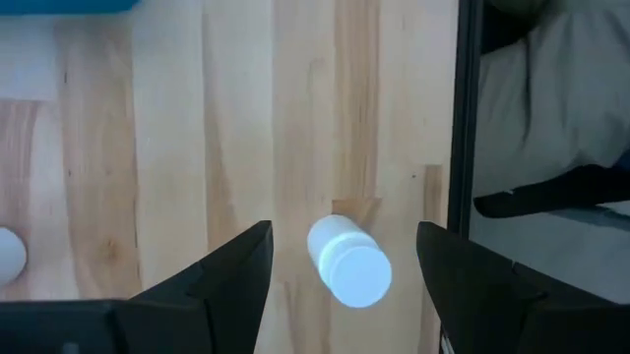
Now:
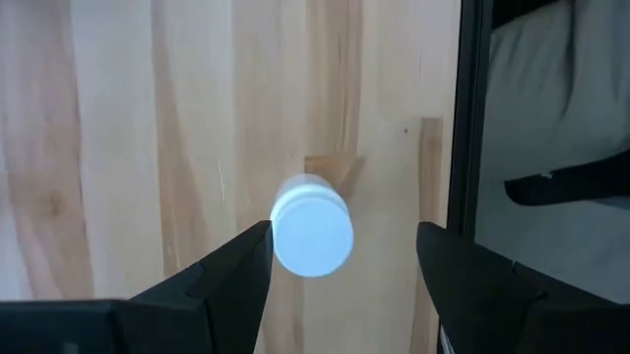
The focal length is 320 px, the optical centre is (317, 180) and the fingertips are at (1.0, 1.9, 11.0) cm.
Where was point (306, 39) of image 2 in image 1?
[333, 101]
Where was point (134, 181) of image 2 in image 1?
[185, 226]
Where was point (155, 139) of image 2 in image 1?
[204, 189]
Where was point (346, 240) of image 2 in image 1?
[382, 274]
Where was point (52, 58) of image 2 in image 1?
[114, 119]
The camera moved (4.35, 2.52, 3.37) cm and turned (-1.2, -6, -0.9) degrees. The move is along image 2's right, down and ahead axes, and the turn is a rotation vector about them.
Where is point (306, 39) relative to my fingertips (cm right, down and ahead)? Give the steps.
Match in image 1: (333, 101)
Lens distortion: small
With the camera's turn undone = (333, 101) rotated by (1.2, 6, 0.9) degrees = (368, 93)
Parallax in x = 368 - 306 = 62 px
Pixels from centre = 368 - 317 = 51 px
Depth = (focal length * move right - pixels from centre * move ahead) / parallax = (320 * 4.35 - 51 * 3.37) / 62 = (1392 - 171.87) / 62 = 1220.13 / 62 = 19.7 cm
Right of the camera = (x - centre x) * depth / focal length = (306 - 317) * 19.7 / 320 = -0.7 cm
Down from the camera = (y - centre y) * depth / focal length = (39 - 180) * 19.7 / 320 = -8.7 cm
From the fingertips = (right, down, depth) - fingertips = (-0.7, -8.7, 19.7) - (1.0, 1.9, 11.0) = (-1.7, -10.6, 8.7) cm
Is that point where the fingertips would close? no
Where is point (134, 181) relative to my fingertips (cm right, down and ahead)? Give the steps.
Match in image 1: (185, 226)
Lens distortion: small
With the camera's turn undone = (185, 226) rotated by (1.2, 6, 0.9) degrees = (222, 216)
Parallax in x = 222 - 134 = 88 px
Pixels from centre = 222 - 317 = -95 px
Depth = (focal length * move right - pixels from centre * move ahead) / parallax = (320 * 4.35 - (-95) * 3.37) / 88 = (1392 - (-320.15)) / 88 = 1712.15 / 88 = 19.5 cm
Right of the camera = (x - centre x) * depth / focal length = (134 - 317) * 19.5 / 320 = -11.2 cm
Down from the camera = (y - centre y) * depth / focal length = (181 - 180) * 19.5 / 320 = 0.1 cm
From the fingertips = (right, down, depth) - fingertips = (-11.2, 0.1, 19.5) - (1.0, 1.9, 11.0) = (-12.2, -1.8, 8.5) cm
Is that point where the fingertips would close? no
